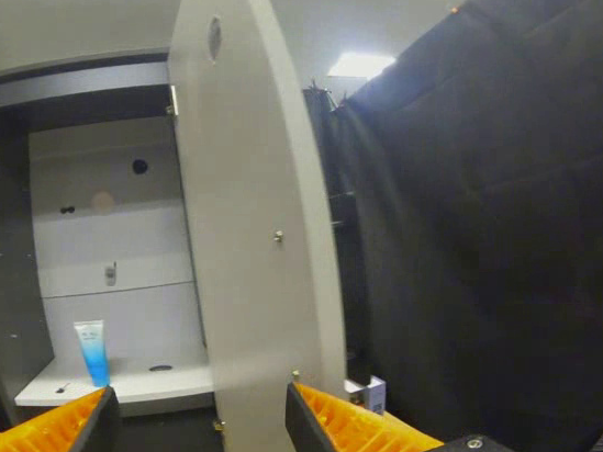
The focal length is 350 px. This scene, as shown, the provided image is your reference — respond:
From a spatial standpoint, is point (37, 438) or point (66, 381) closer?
point (37, 438)

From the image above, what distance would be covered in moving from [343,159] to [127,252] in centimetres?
91.3

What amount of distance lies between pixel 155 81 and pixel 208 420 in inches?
30.31

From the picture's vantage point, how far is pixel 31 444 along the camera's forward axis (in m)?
0.064

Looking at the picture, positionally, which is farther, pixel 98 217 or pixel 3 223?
pixel 98 217

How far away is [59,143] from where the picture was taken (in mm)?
620

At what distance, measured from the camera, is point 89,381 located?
0.466 metres

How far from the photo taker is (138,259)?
26.76 inches

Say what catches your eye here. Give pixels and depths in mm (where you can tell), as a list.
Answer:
- pale shelf (132, 385): 456 mm
- cabinet door (254, 269)
- blue tube (92, 350): 476 mm
- small white box (369, 392): 539 mm

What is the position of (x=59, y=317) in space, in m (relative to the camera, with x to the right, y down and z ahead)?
(-0.493, 0.228, 0.591)

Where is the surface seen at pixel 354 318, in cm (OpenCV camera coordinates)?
(20.8, 38.5, 126.2)

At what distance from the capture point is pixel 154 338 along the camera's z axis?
0.676m

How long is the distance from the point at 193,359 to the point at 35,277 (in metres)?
0.387

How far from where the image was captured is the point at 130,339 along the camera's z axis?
0.653 m

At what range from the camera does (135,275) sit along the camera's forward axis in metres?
0.673

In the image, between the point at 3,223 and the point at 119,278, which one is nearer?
the point at 3,223

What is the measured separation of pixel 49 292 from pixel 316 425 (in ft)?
2.341

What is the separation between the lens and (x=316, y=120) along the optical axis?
131.9 centimetres
